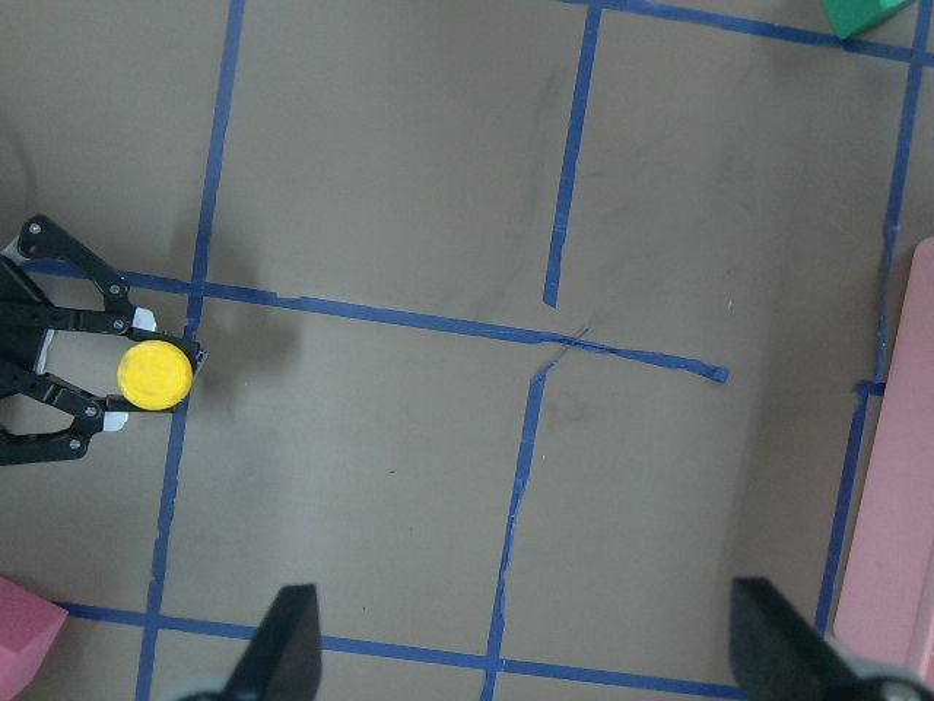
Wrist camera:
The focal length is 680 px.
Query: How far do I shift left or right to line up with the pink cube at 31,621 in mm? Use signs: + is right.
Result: -305
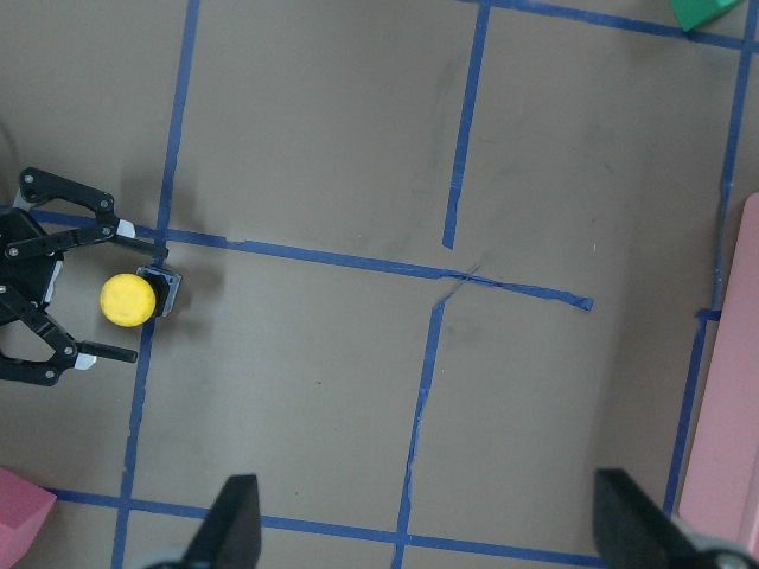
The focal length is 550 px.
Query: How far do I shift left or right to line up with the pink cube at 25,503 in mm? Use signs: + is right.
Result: -305
